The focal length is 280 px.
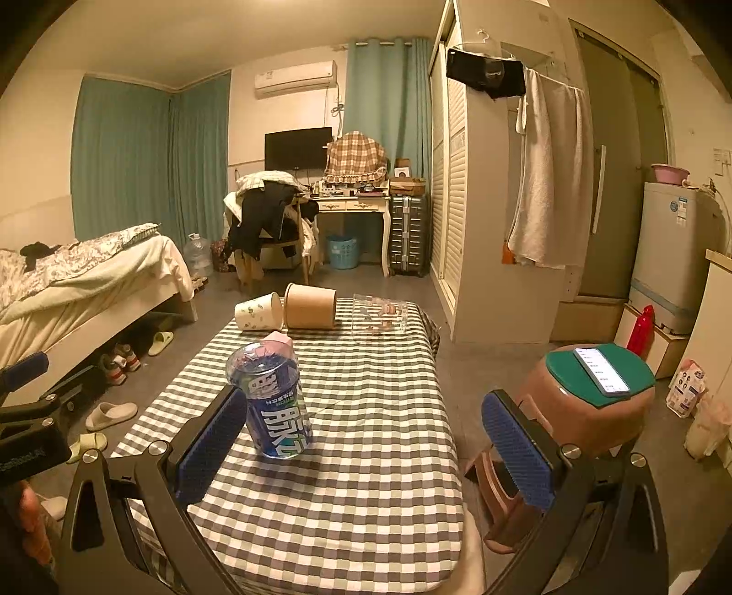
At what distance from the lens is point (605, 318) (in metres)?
1.309

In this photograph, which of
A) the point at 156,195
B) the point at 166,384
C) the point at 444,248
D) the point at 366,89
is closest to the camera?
the point at 166,384

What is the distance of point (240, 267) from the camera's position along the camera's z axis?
82.86 inches

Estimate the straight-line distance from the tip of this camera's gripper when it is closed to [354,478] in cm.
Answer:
16.6

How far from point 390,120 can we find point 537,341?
235.6cm

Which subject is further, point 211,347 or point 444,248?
point 444,248

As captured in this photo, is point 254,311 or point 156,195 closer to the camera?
point 254,311

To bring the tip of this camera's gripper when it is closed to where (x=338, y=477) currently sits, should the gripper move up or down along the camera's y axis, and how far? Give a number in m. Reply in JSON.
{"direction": "down", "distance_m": 0.127}

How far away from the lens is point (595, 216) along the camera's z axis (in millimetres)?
1093

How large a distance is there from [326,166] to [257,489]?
282.7cm

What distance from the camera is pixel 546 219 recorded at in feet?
3.511

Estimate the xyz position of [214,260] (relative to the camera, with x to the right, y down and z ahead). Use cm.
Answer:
(-162.5, -50.9, 269.6)

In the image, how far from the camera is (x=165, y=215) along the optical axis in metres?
2.840

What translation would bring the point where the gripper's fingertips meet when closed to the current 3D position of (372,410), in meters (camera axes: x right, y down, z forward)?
(0.007, 0.086, 0.194)

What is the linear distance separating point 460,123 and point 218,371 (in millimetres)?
1787

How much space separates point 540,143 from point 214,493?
1.520 m

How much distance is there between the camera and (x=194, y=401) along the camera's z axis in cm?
32.0

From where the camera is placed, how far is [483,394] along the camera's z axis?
3.514 feet

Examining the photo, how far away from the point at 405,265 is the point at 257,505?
2.393 meters

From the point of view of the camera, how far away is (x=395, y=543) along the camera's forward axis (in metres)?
0.169

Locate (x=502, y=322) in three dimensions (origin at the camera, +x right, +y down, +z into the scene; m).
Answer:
(0.731, 0.080, 1.390)

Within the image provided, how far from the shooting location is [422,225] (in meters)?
2.331

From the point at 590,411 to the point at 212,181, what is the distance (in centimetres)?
374.7

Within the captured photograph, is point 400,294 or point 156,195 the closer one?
point 400,294

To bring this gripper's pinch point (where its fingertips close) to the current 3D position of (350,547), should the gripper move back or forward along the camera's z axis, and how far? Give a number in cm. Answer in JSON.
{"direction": "forward", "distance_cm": 3.6}

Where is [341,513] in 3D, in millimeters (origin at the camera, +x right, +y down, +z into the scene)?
(-22, 180, 198)

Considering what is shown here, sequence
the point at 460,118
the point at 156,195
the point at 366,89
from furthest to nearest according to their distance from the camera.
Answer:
1. the point at 156,195
2. the point at 366,89
3. the point at 460,118
